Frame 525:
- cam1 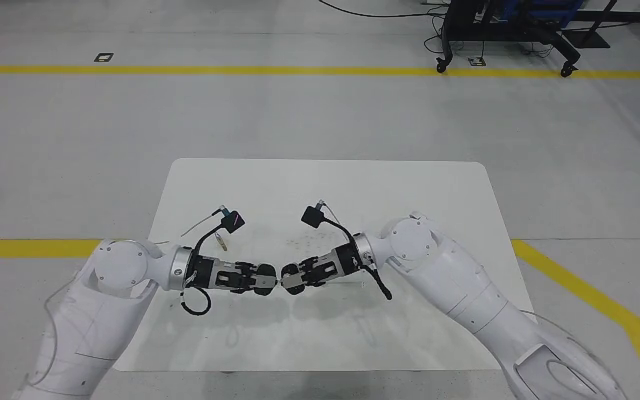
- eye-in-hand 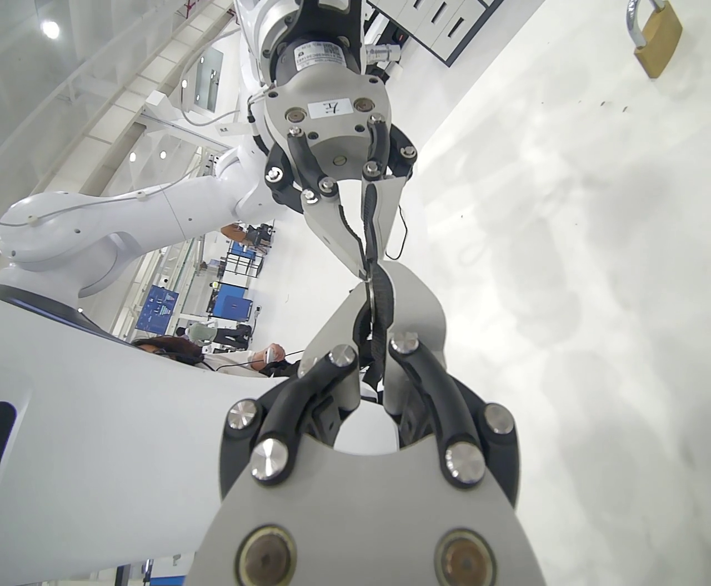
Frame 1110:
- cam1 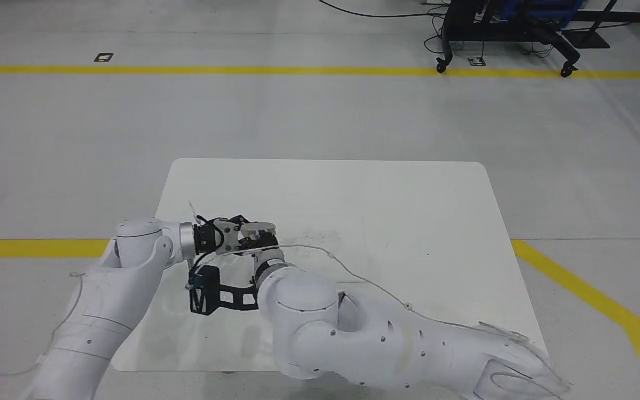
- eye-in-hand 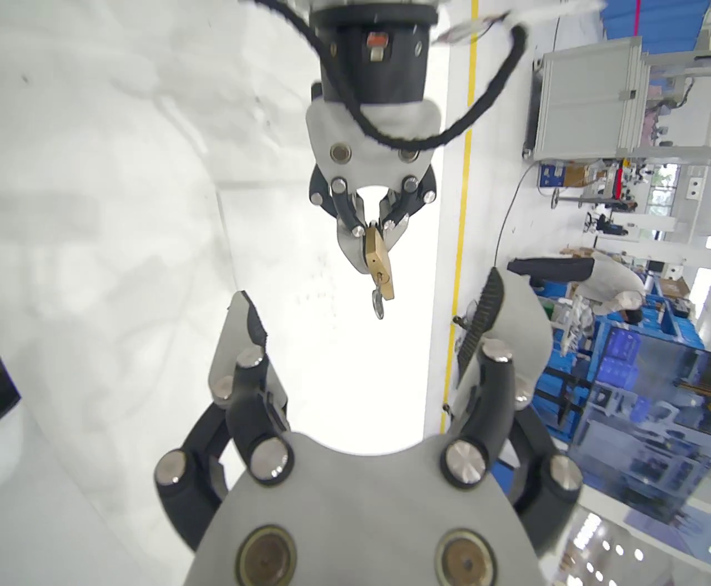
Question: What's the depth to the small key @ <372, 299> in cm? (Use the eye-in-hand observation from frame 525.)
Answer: Roughly 11.6 cm from the viewpoint.

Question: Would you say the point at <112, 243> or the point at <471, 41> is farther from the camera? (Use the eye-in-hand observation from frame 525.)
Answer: It's the point at <471, 41>.

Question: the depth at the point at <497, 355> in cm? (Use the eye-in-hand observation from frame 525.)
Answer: About 25.7 cm from the camera.

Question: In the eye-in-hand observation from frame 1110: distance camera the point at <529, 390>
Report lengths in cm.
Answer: I'd estimate 7.6 cm.

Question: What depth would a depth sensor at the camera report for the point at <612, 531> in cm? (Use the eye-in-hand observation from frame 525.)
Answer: 14.7 cm.

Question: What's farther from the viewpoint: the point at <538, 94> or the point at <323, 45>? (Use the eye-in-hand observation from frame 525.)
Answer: The point at <538, 94> is the farther one.

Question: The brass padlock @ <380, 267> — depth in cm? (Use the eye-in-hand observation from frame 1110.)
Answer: Its depth is about 18.0 cm.

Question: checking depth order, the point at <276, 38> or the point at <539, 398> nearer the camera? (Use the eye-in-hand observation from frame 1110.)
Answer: Pretty sure it's the point at <276, 38>.

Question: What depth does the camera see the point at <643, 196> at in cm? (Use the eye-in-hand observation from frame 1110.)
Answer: The depth is 511.8 cm.

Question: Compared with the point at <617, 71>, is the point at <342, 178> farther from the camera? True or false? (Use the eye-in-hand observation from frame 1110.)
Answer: false

